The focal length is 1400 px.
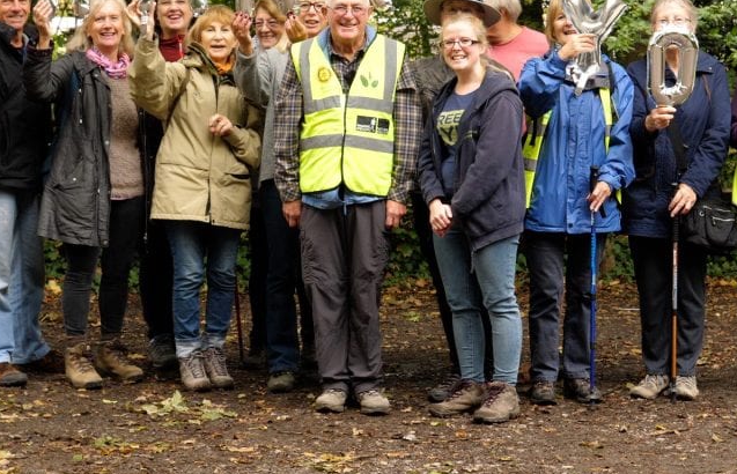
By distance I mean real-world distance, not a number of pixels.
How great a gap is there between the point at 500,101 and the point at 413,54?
7.95 meters

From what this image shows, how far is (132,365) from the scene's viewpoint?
7780 millimetres

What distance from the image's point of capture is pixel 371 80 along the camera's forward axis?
675 cm

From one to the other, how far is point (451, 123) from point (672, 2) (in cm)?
127

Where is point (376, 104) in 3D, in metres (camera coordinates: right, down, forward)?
(0.04, -0.64, 6.75)

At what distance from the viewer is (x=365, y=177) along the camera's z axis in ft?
22.1

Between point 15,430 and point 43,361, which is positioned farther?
point 43,361

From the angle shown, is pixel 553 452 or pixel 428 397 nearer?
pixel 553 452

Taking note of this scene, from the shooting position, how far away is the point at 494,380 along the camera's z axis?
6819 mm

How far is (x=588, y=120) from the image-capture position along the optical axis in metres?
6.89

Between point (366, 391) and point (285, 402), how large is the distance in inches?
18.6

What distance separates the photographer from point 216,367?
24.7ft

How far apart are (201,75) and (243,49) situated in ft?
0.97

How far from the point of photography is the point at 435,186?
6751 mm

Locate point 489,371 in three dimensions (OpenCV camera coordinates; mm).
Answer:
(634, 703, 7299)

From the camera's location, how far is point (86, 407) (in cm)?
699

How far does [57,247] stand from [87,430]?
542cm

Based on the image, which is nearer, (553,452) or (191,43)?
(553,452)

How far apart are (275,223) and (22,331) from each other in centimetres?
158

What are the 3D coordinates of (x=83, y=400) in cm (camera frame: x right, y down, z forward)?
(-145, 83, 714)

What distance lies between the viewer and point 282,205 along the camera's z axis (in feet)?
23.2
